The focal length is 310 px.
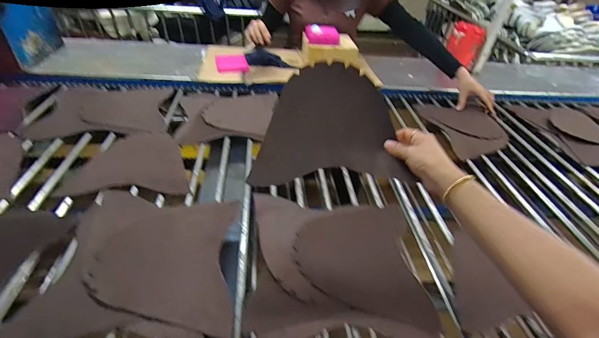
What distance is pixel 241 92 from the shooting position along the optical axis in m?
1.024

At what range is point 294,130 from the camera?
0.519m

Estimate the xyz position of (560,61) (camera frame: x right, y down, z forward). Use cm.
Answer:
(120.8, -49.5, 144.8)

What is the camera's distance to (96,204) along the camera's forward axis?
600mm

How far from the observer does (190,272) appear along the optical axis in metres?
0.509

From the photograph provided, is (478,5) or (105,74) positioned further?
(478,5)

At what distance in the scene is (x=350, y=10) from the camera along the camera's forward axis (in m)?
1.185

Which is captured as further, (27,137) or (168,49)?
(168,49)

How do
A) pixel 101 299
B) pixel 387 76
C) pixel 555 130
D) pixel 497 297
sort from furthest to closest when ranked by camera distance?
pixel 387 76
pixel 555 130
pixel 497 297
pixel 101 299

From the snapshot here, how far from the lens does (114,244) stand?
0.533 meters

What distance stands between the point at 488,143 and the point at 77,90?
1.205 metres

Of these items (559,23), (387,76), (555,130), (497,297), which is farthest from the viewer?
(559,23)

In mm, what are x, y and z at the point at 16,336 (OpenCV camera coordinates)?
(-376, 222, 414)

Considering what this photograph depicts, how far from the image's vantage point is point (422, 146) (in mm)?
469

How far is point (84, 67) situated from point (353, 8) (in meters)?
0.978

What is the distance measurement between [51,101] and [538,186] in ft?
4.253

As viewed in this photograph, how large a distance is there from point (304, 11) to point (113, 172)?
881mm

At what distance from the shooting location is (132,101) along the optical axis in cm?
91.0

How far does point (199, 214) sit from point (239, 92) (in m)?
0.541

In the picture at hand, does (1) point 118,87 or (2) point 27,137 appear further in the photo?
(1) point 118,87

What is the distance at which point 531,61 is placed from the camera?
1.450 m

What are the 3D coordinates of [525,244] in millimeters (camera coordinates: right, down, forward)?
(240, 80, 331)

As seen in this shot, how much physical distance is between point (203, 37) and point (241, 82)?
67.1 centimetres
